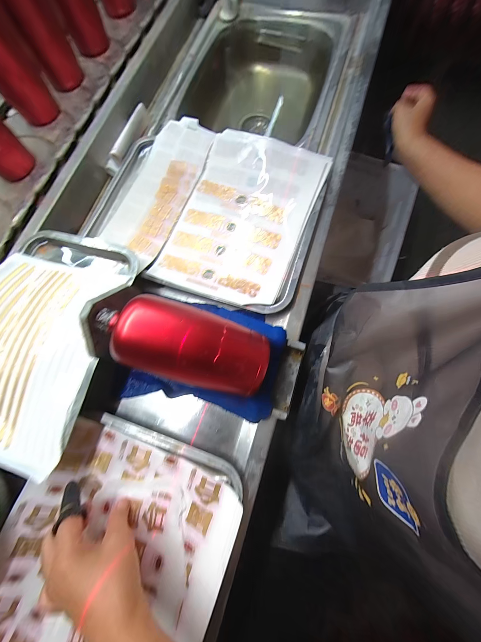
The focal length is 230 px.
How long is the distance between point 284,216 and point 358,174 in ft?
2.79

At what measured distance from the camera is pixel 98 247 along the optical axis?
338mm

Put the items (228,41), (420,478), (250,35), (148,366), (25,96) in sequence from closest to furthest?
(420,478) < (148,366) < (25,96) < (228,41) < (250,35)

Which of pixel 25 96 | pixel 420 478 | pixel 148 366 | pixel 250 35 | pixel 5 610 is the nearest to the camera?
pixel 420 478

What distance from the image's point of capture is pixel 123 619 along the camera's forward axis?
0.628 ft

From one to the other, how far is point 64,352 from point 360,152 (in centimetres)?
118.2

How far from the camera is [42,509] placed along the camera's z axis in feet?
0.96

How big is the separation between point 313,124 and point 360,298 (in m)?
0.43

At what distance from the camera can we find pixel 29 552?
283 millimetres

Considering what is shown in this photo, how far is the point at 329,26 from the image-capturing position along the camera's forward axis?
1.718ft

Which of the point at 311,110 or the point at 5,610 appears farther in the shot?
the point at 311,110

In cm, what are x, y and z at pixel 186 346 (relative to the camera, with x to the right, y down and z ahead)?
(-5.8, 2.8, 24.5)

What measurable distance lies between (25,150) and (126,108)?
0.715 ft

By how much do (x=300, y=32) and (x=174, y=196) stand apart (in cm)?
53.4

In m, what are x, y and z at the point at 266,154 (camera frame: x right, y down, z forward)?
(0.045, -0.291, 0.395)

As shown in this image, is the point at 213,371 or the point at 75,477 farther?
the point at 75,477

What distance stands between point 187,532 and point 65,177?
0.61m

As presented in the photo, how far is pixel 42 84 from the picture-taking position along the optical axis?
42.8 centimetres

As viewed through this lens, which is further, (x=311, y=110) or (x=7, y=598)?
(x=311, y=110)

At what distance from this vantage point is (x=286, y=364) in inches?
12.56

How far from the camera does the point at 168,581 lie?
27.2 centimetres

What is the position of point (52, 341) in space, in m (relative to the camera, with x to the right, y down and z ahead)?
(-0.261, 0.029, 0.314)

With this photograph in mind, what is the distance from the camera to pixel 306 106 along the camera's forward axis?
0.64m
